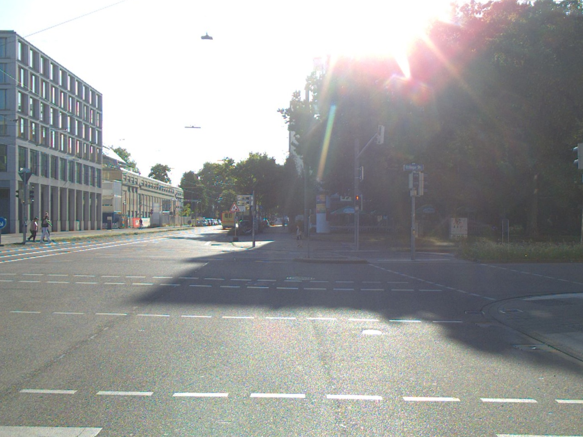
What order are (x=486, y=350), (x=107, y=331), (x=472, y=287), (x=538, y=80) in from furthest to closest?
(x=538, y=80) → (x=472, y=287) → (x=107, y=331) → (x=486, y=350)

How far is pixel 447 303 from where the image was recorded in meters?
13.7

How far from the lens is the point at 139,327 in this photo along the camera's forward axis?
32.8 ft

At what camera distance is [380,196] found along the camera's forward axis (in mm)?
48710

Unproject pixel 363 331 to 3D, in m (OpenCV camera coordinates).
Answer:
(1.07, 1.59, 10.03)

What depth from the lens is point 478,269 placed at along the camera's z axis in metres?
21.6

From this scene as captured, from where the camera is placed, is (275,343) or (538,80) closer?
(275,343)

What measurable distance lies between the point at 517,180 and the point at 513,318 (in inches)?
1599

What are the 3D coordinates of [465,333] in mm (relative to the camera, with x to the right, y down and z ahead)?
(2602, 1634, 10111)

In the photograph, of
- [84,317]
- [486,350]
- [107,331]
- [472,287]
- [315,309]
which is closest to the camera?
[486,350]

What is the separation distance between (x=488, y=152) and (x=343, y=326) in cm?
3435

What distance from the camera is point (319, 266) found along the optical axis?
22.6 m

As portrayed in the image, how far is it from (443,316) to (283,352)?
452 centimetres

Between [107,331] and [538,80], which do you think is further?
[538,80]

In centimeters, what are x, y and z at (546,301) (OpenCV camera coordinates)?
(512, 158, 1356)

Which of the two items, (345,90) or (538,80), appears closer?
(538,80)

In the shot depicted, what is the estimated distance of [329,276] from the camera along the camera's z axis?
19507mm

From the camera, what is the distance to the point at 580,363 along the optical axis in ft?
25.8

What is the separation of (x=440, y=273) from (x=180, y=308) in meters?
10.4

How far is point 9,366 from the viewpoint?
715 cm

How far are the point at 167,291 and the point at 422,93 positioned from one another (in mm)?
34171

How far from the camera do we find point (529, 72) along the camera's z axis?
4254cm

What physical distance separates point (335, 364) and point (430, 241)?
39.1 meters
